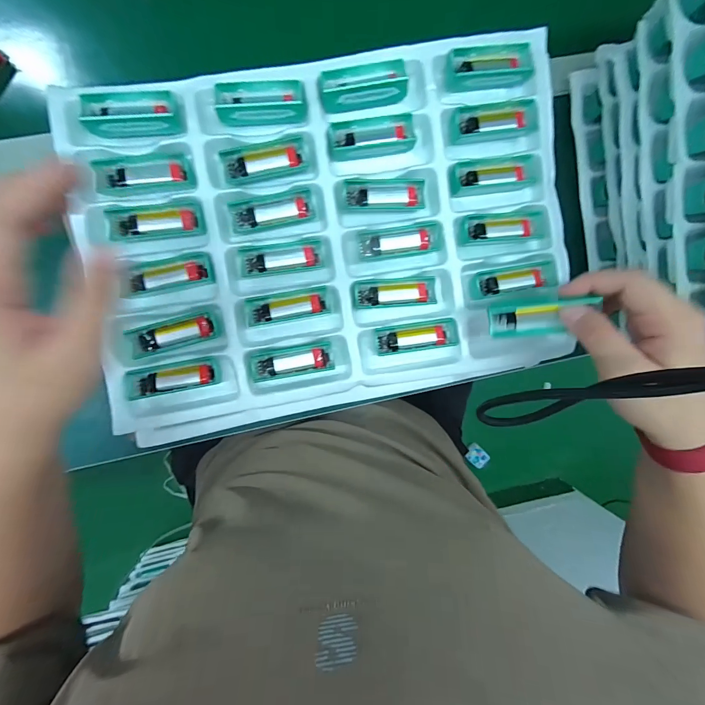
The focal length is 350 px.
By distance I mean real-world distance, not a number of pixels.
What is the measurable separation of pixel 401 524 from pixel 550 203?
0.336 m

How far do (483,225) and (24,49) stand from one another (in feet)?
3.691

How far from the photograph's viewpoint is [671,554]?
0.288m

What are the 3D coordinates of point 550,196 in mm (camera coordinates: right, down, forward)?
(201, -159, 353)

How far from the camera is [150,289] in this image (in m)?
0.331

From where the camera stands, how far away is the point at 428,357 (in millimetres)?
358

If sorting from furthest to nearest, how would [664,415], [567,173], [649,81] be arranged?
[567,173], [649,81], [664,415]

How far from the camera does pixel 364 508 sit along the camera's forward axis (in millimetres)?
279

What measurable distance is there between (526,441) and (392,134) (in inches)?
49.41

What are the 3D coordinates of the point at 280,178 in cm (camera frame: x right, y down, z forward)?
(-6.9, -16.7, 33.9)

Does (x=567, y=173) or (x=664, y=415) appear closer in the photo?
(x=664, y=415)

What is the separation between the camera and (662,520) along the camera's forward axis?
0.289 m

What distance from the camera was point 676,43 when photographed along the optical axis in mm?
275

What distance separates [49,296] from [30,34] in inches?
41.26

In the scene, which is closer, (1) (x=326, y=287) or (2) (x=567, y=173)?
(1) (x=326, y=287)

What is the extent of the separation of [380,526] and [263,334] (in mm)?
200

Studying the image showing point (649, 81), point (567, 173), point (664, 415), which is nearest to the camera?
point (664, 415)

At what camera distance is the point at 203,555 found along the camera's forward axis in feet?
0.751

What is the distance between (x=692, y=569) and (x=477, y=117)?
0.430 meters

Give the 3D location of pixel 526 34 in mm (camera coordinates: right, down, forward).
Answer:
(165, -301, 328)

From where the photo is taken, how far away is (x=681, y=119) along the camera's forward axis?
0.909 ft

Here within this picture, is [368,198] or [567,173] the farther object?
[567,173]

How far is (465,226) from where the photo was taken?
13.70 inches
